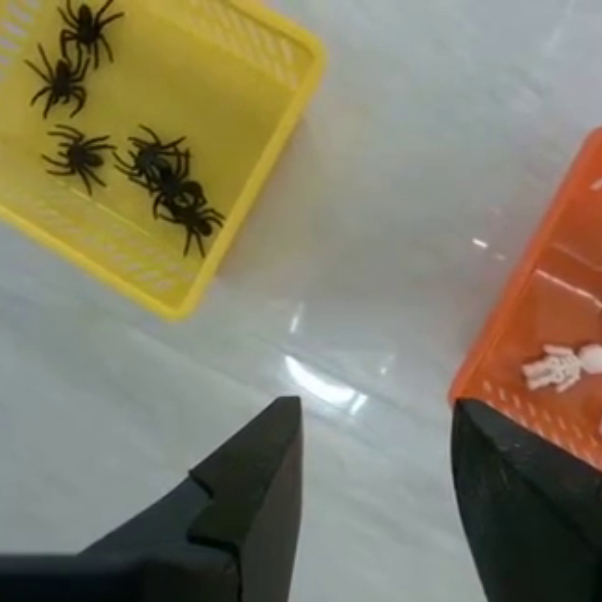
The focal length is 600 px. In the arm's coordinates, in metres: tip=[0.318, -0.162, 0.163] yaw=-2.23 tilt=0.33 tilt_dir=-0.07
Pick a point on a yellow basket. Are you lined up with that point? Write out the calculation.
Yellow basket: at (239, 113)
Spot straight below the gripper: (423, 342)
Gap right in the image ≈ -0.080 m
Gap up in the image ≈ 0.100 m
Image right, in the arm's axes = (cos(yaw), sin(yaw)) = (cos(-2.23), sin(-2.23)) = (-0.612, -0.790)
Image up, in the arm's axes = (-sin(yaw), cos(yaw)) = (0.790, -0.612)
Move = gap right × image right + gap up × image up = -0.080 × (-0.612, -0.790) + 0.100 × (0.790, -0.612) = (0.128, 0.002) m
New position = tip + move = (0.318, -0.162) + (0.128, 0.002) = (0.446, -0.160) m
Length of the move = √(0.128² + 0.002²) = 0.128 m
Lined up (within 0.02 m)? 0.128 ≥ 0.02, so no
